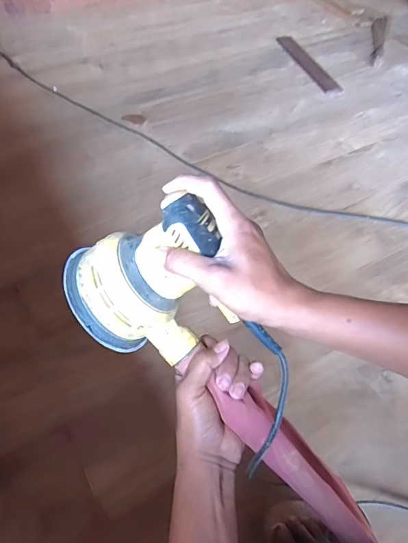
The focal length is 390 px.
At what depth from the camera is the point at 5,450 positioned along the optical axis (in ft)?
2.040

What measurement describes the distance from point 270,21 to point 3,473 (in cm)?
174.9

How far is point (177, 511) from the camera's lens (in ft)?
1.121

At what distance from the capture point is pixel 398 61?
140.1 centimetres

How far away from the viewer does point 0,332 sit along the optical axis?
30.44 inches

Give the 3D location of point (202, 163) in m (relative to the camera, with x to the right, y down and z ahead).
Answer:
(-0.005, -0.291, 1.057)

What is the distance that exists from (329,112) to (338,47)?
1.517 ft

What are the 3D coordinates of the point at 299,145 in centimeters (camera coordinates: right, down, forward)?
(27.3, -36.1, 111.9)

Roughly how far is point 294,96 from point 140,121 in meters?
0.500

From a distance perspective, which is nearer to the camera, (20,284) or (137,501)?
(137,501)

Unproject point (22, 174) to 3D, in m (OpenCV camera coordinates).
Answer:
(-0.474, -0.255, 1.025)

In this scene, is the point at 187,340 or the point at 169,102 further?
the point at 169,102

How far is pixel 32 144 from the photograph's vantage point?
3.519 feet

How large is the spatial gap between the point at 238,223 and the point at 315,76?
121.7 cm

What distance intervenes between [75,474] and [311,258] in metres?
0.639

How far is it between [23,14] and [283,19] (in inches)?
40.42

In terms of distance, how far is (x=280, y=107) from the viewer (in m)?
1.226

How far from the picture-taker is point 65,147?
106.0 centimetres

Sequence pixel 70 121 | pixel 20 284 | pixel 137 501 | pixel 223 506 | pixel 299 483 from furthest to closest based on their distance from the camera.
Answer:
pixel 70 121 > pixel 20 284 > pixel 137 501 > pixel 299 483 > pixel 223 506

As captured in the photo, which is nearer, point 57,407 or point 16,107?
point 57,407

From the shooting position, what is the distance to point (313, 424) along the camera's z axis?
64.8 centimetres

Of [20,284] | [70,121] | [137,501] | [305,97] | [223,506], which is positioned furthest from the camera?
[305,97]

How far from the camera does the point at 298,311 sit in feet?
1.079
